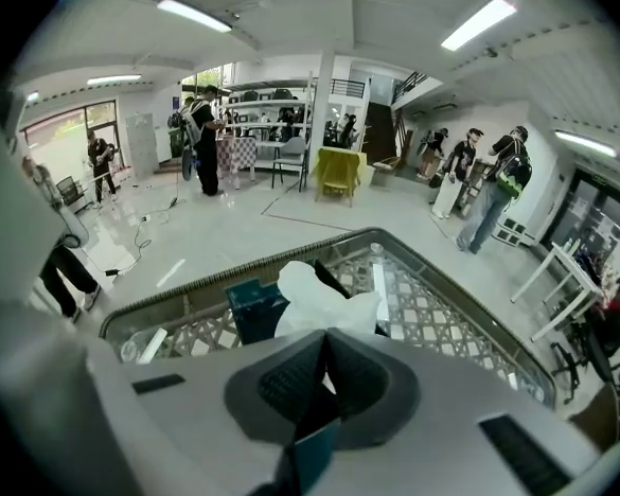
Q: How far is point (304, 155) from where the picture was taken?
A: Roughly 7.5 feet.
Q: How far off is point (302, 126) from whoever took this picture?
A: I'd estimate 8.2 feet.
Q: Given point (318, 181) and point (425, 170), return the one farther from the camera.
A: The farther one is point (425, 170).
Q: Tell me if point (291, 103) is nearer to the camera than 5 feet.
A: no
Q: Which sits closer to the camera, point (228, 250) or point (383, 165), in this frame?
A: That would be point (228, 250).
